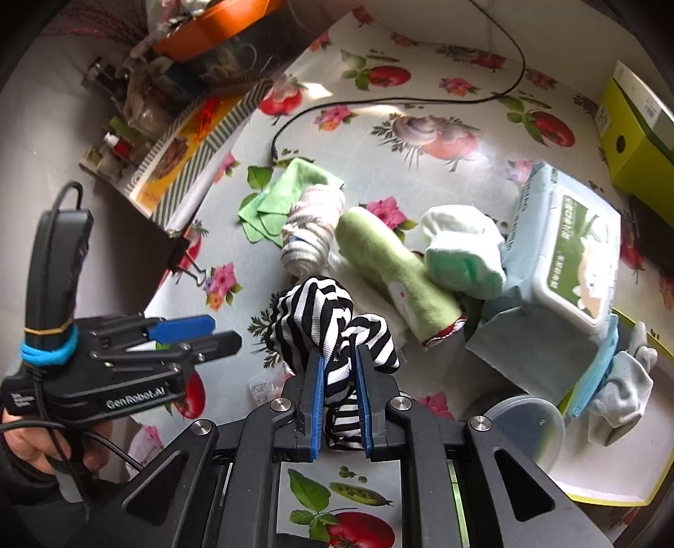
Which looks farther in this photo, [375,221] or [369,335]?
[375,221]

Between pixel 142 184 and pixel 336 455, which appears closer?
pixel 336 455

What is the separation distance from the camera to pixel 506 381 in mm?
164

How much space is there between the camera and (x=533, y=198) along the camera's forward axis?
5.75 inches

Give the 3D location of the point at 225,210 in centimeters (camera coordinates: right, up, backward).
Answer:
(-14.3, 9.8, -30.2)

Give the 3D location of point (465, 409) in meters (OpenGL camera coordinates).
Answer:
(0.102, -0.097, -0.170)

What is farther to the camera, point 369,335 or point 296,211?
point 296,211

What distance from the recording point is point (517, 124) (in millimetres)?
212

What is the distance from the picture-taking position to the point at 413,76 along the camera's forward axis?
0.275 m

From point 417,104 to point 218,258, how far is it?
0.313m

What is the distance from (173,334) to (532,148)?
406 millimetres

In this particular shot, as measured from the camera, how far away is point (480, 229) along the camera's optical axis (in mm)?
155

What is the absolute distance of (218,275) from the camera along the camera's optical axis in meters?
0.278

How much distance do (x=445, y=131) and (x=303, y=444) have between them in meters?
0.310

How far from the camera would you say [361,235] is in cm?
17.5

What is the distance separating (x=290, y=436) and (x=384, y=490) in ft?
0.565

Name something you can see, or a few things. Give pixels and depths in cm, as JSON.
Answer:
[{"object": "olive-green rolled cloth", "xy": [396, 270], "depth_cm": 16.2}, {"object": "folded light-green microfibre cloth", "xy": [287, 190], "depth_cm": 26.9}, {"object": "rolled striped cream sock", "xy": [310, 236], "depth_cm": 19.8}]

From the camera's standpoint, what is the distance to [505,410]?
11.3 centimetres
